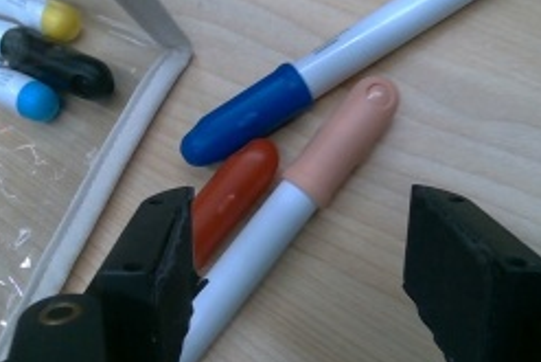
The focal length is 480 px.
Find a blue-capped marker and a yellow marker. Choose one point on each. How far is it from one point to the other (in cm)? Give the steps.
Blue-capped marker: pixel (285, 93), depth: about 15.8 cm
Yellow marker: pixel (42, 14), depth: about 18.1 cm
Difference across the image: about 9.8 cm
Depth difference = 18.1 - 15.8 = 2.3 cm
Total distance = sqrt(difference across the image^2 + depth difference^2) = sqrt(9.8^2 + 2.3^2) = 10.1 cm
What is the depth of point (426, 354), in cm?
14.5
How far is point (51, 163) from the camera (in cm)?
18.1
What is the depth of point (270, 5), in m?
0.184
